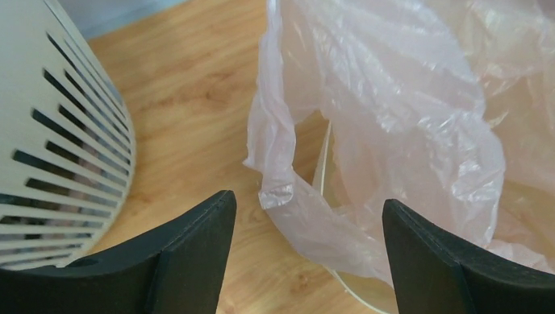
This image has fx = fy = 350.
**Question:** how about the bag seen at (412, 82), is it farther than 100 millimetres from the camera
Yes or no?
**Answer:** Yes.

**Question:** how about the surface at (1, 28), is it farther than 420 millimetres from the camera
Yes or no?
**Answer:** No.

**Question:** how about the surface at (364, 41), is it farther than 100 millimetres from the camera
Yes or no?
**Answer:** Yes.

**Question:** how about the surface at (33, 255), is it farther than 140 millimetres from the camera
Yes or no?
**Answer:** Yes.

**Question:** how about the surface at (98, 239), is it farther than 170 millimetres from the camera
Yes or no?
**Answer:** Yes.

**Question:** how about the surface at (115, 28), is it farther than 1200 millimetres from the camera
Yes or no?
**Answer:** No.

